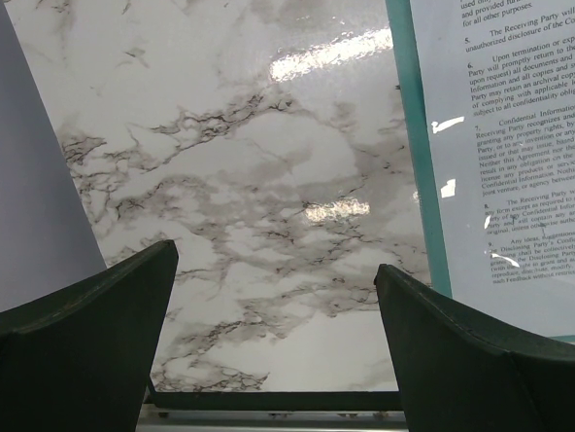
Q: does the point at (x=77, y=84) sit further than 110mm away from the lens
(Y/N)
A: Y
Q: Please verify whether the lens is less than 60mm from the point at (x=64, y=335). (Y/N)
A: N
Q: I need the depth offset of the point at (x=306, y=404) relative to the point at (x=496, y=233), please. I need it in millimetres. A rough figure will do. Reply in plain English.
A: Depth difference is 84mm.
Q: Give me the direct distance from the point at (x=64, y=335) to the point at (x=306, y=404). I need it in millimetres. A rough figure will do. Reply in plain English.
A: Close to 282mm.
Q: Is distance camera to the point at (x=73, y=393) smaller than 34mm? (Y/N)
A: N
Q: quick q: the point at (x=538, y=44) farther from cam than the point at (x=154, y=42)? (Y/N)
A: N
